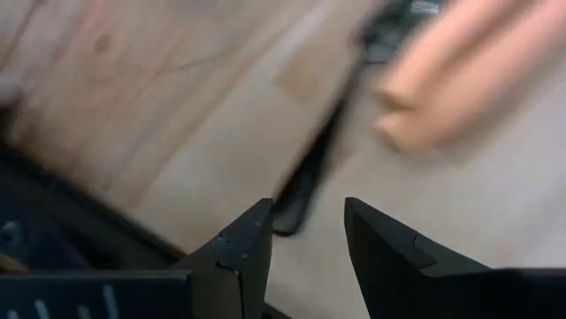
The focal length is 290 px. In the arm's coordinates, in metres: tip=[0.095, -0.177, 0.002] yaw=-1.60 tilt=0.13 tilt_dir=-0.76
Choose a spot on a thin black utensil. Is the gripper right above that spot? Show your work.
Thin black utensil: at (309, 168)
Spot straight below the gripper: (304, 194)
Gap right in the image ≈ 0.002 m
Gap up in the image ≈ 0.011 m
Image right, in the arm's axes = (cos(yaw), sin(yaw)) = (cos(-1.60), sin(-1.60)) = (-0.029, -1.000)
Image up, in the arm's axes = (-sin(yaw), cos(yaw)) = (1.000, -0.029)
Move = gap right × image right + gap up × image up = 0.002 × (-0.029, -1.000) + 0.011 × (1.000, -0.029) = (0.011, -0.002) m
New position = tip + move = (0.095, -0.177) + (0.011, -0.002) = (0.106, -0.179) m
Length of the move = √(0.011² + (-0.002)²) = 0.011 m
Lined up (within 0.02 m)? 0.011 < 0.02, so yes
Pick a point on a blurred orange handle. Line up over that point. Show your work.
Blurred orange handle: at (460, 75)
Spot straight below the gripper: (304, 194)
Gap right in the image ≈ 0.057 m
Gap up in the image ≈ 0.050 m
Image right, in the arm's axes = (cos(yaw), sin(yaw)) = (cos(-1.60), sin(-1.60)) = (-0.029, -1.000)
Image up, in the arm's axes = (-sin(yaw), cos(yaw)) = (1.000, -0.029)
Move = gap right × image right + gap up × image up = 0.057 × (-0.029, -1.000) + 0.050 × (1.000, -0.029) = (0.048, -0.058) m
New position = tip + move = (0.095, -0.177) + (0.048, -0.058) = (0.143, -0.235) m
Length of the move = √(0.048² + (-0.058)²) = 0.075 m
Already lined up (within 0.02 m)? 0.075 ≥ 0.02, so no
